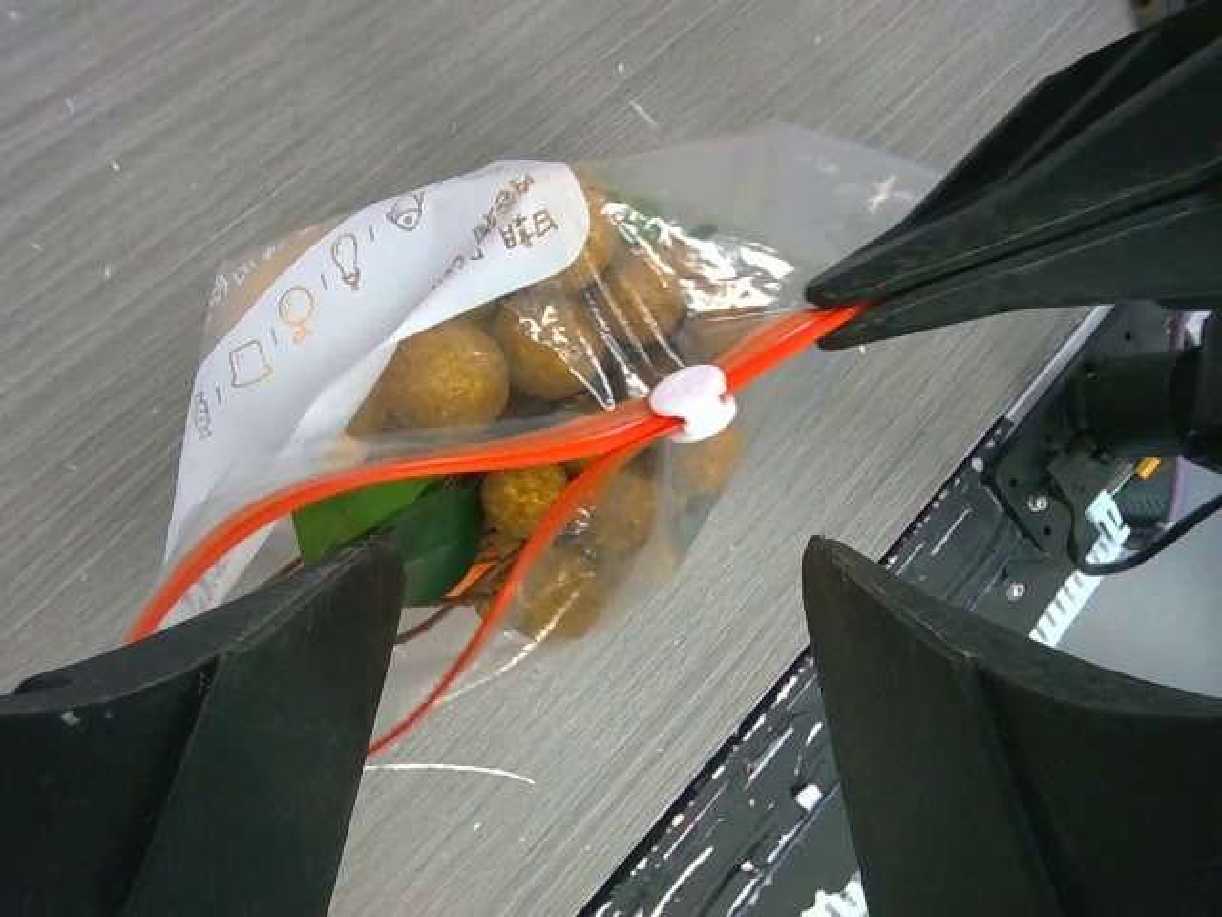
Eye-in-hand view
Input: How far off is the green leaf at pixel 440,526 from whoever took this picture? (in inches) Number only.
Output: 6.1
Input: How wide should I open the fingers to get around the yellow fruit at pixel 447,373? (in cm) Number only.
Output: 2.6
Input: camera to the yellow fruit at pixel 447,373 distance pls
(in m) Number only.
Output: 0.155
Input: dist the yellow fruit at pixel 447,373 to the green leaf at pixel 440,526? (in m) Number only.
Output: 0.032
